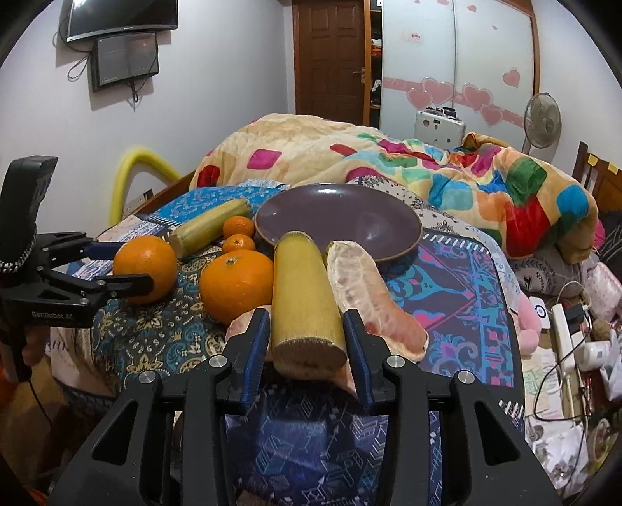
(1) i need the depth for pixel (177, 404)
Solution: Depth: 0.06 m.
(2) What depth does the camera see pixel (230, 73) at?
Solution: Somewhere near 1.44 m.
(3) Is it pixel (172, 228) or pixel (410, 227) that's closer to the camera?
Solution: Pixel (410, 227) is closer to the camera.
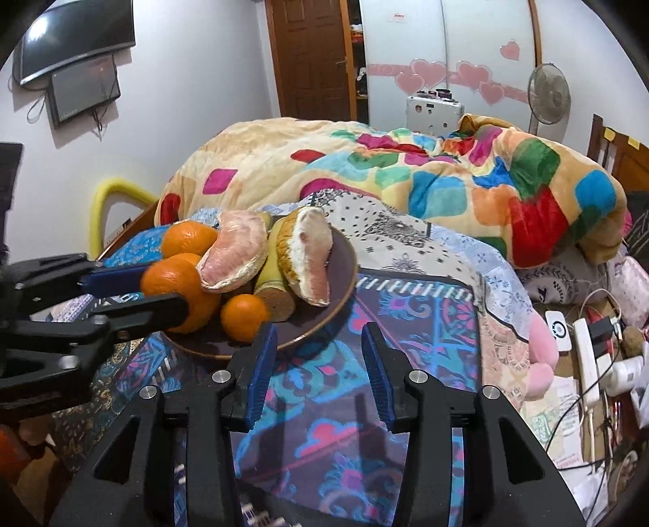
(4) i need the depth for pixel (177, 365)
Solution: Depth: 0.17 m.
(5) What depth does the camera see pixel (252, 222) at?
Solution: Somewhere near 0.21 m.
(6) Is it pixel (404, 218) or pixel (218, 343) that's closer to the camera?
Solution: Pixel (218, 343) is closer to the camera.
